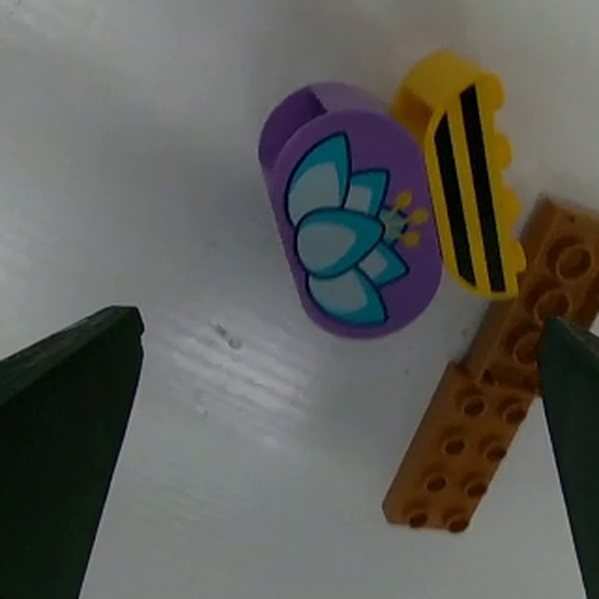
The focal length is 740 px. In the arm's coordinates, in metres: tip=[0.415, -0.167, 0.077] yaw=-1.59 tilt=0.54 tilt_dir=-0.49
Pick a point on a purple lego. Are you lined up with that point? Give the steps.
Purple lego: pixel (341, 165)
Where the gripper would land: (302, 257)
Offset right in the picture ≈ 0.010 m
Offset up in the picture ≈ 0.023 m
Picture right, in the arm's axes = (cos(yaw), sin(yaw)) = (cos(-1.59), sin(-1.59)) = (-0.019, -1.000)
Picture up, in the arm's axes = (-sin(yaw), cos(yaw)) = (1.000, -0.019)
Move = offset right · picture right + offset up · picture up = 0.010 · (-0.019, -1.000) + 0.023 · (1.000, -0.019) = (0.023, -0.010) m
Goal = tip + move = (0.415, -0.167) + (0.023, -0.010) = (0.438, -0.177) m
Distance to move = √(0.023² + (-0.010)²) = 0.025 m
Lined up (within 0.02 m)? 0.025 ≥ 0.02, so no
